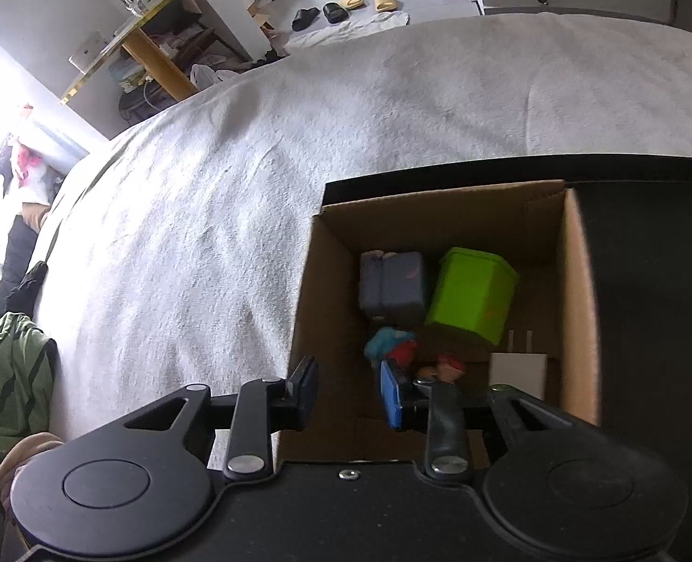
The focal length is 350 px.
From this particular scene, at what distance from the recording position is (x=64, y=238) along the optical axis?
0.705 metres

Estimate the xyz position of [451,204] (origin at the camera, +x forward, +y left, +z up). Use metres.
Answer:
(0.178, -0.057, 0.041)

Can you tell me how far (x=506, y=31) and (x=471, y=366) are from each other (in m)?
0.449

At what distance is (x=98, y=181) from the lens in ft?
2.360

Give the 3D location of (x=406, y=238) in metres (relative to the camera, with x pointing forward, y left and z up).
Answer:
(0.213, -0.038, 0.027)

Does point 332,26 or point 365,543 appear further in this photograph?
point 332,26

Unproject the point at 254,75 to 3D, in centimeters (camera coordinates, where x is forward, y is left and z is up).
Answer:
(54.8, 17.1, 38.2)

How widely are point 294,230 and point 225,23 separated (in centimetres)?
149.3

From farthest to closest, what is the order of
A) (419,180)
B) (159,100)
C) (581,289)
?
1. (159,100)
2. (419,180)
3. (581,289)

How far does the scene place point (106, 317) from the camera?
0.450 m

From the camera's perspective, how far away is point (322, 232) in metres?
0.205

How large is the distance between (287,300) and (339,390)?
4.88 inches

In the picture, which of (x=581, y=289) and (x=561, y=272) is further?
(x=561, y=272)

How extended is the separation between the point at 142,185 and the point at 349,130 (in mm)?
442

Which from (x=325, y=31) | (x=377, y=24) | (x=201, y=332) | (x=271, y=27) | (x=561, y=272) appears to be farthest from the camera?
(x=271, y=27)

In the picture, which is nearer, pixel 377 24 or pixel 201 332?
pixel 201 332

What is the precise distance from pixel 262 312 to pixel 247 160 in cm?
24.1

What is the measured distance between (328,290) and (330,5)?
74.53 inches

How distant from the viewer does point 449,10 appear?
3.764 feet

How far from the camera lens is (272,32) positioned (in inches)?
62.56

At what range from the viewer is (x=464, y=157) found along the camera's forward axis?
30.2cm

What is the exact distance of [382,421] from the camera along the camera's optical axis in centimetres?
22.2

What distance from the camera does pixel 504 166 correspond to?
0.242m
